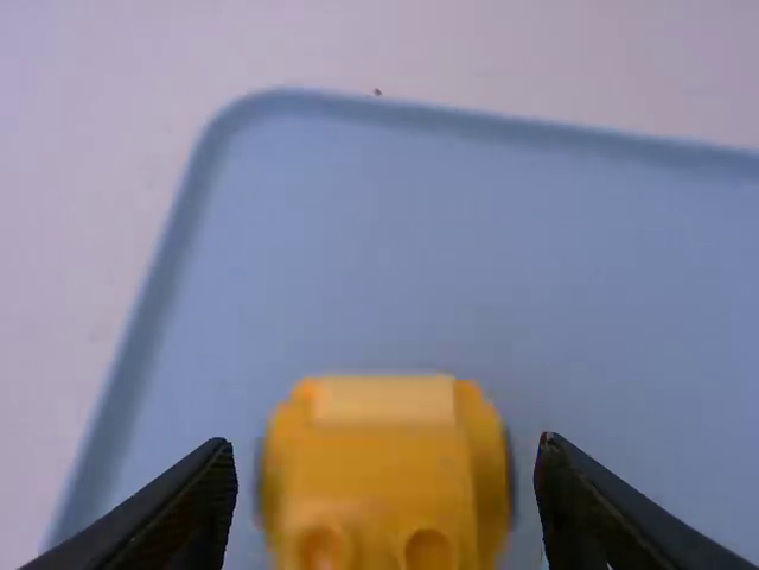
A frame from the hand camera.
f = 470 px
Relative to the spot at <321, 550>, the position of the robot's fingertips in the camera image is higher.
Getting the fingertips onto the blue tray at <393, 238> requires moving 0.3 cm to the right, 1.4 cm up and 9.5 cm forward.
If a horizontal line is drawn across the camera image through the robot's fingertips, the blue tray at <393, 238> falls above it.
